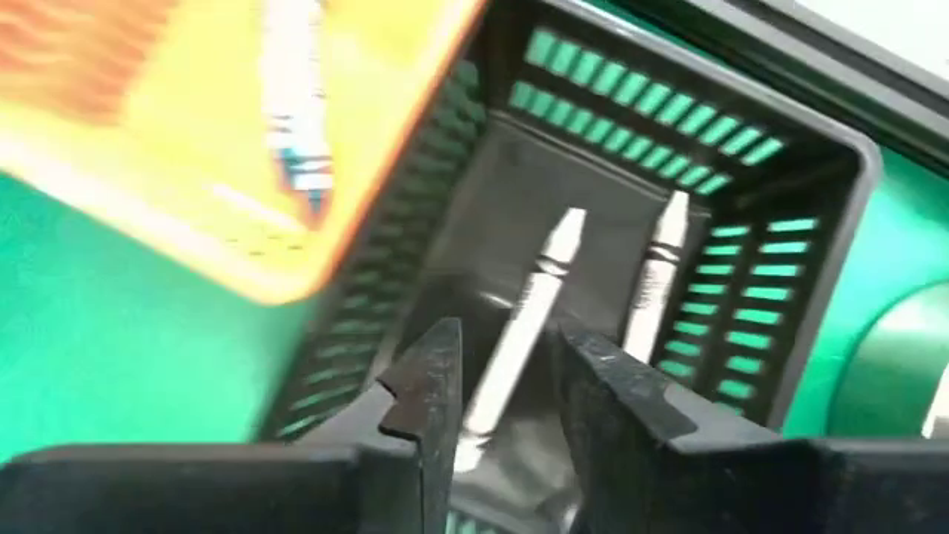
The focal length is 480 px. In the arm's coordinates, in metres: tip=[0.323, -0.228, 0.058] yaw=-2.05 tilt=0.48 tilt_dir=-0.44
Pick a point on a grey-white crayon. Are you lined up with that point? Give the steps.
Grey-white crayon: pixel (522, 334)
Going straight down, the gripper lands at: (506, 336)
Gap right in the image ≈ 0.005 m
Gap up in the image ≈ 0.001 m
Image right, in the arm's axes = (cos(yaw), sin(yaw)) = (cos(-2.05), sin(-2.05)) = (-0.461, -0.887)
Image up, in the arm's axes = (-sin(yaw), cos(yaw)) = (0.887, -0.461)
Move = gap right * image right + gap up * image up = 0.005 * (-0.461, -0.887) + 0.001 * (0.887, -0.461) = (-0.001, -0.005) m
Target = tip + move = (0.323, -0.228) + (-0.001, -0.005) = (0.322, -0.233) m
Length of the move = sqrt((-0.001)^2 + (-0.005)^2) = 0.005 m
Lined up (within 0.02 m)? 0.005 < 0.02, so yes
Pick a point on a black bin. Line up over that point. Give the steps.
Black bin: pixel (771, 195)
Going straight down, the gripper lands at: (506, 336)
Gap right in the image ≈ 0.079 m
Gap up in the image ≈ 0.043 m
Image right, in the arm's axes = (cos(yaw), sin(yaw)) = (cos(-2.05), sin(-2.05)) = (-0.461, -0.887)
Image up, in the arm's axes = (-sin(yaw), cos(yaw)) = (0.887, -0.461)
Move = gap right * image right + gap up * image up = 0.079 * (-0.461, -0.887) + 0.043 * (0.887, -0.461) = (0.002, -0.090) m
Target = tip + move = (0.323, -0.228) + (0.002, -0.090) = (0.325, -0.318) m
Length of the move = sqrt(0.002^2 + (-0.090)^2) = 0.090 m
Lined up to begin with (within 0.02 m)? 0.090 >= 0.02, so no
